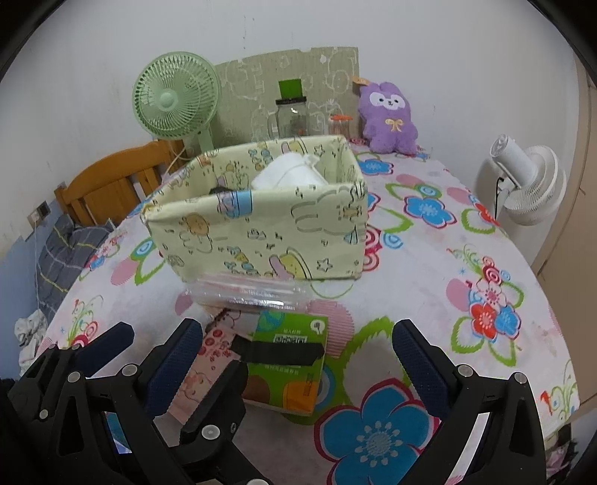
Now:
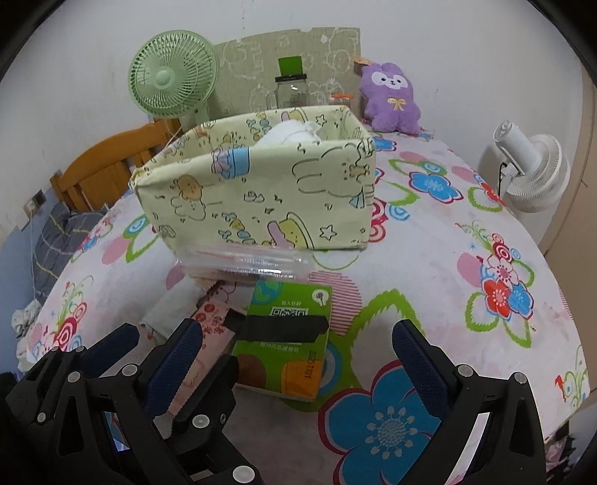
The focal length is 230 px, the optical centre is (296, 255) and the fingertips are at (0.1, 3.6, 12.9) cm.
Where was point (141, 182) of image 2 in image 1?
[151, 217]
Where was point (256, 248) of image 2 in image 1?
[259, 280]
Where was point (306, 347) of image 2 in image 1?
[305, 370]
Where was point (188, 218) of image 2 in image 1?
[195, 250]
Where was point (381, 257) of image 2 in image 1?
[373, 286]
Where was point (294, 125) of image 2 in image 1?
[294, 158]
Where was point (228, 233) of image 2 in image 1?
[233, 265]
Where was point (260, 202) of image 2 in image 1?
[262, 238]
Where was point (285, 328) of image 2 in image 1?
[286, 352]
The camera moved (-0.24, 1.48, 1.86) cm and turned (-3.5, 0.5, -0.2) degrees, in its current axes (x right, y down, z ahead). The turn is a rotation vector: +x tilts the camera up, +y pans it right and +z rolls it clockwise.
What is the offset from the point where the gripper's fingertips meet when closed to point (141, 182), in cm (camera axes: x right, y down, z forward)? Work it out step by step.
Same point in image 1: (151, 217)
Lens distortion: too large to triangulate
Estimated depth: about 14.7 cm
Right of the camera: about -12.5 cm
Down from the camera: about -5.8 cm
From the fingertips = (right, down, depth) - fingertips = (-12.5, -5.8, 14.7) - (0.1, 3.6, 12.9) = (-12.6, -9.4, 1.8) cm
Between the fingers? no
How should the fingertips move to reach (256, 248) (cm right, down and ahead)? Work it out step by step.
Same point in image 1: (259, 280)
Lens distortion: small
Corrected for the turn = (259, 280) rotated by (3.5, -0.5, 0.2) degrees = (257, 266)
Shift in y = 266 - 248 = 18 px
Pixels from centre = 266 - 255 = 11 px
Depth = (focal length * move down - pixels from centre * move ahead) / shift = (230 * 1.48 - 11 * 1.86) / 18 = (340.4 - 20.46) / 18 = 319.94 / 18 = 17.8 cm
Right of the camera = (x - centre x) * depth / focal length = (256 - 296) * 17.8 / 230 = -3.1 cm
Down from the camera = (y - centre y) * depth / focal length = (248 - 255) * 17.8 / 230 = -0.5 cm
From the fingertips = (right, down, depth) - fingertips = (-3.1, -0.5, 17.8) - (0.1, 3.6, 12.9) = (-3.2, -4.1, 4.9) cm
Between the fingers? no
